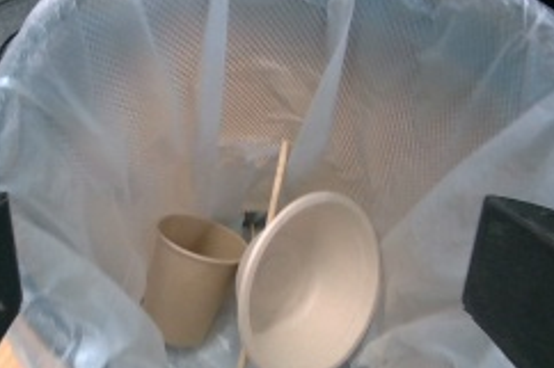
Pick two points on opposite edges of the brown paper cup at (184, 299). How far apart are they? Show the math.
True size ≈ 9.8 cm
Opposite edges: (173, 347), (205, 220)
Size in the image = sqrt((205 - 173)^2 + (347 - 220)^2) = 131 px
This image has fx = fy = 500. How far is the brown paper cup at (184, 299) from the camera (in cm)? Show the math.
Depth = focal length * true size / size in the image = 500 * 9.8 / 131 = 37.4 cm
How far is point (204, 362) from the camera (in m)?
0.39
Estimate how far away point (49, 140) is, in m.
0.20
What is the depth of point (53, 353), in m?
0.14
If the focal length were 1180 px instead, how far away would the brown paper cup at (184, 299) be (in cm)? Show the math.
Depth = focal length * true size / size in the image = 1180 * 9.8 / 131 = 88.3 cm
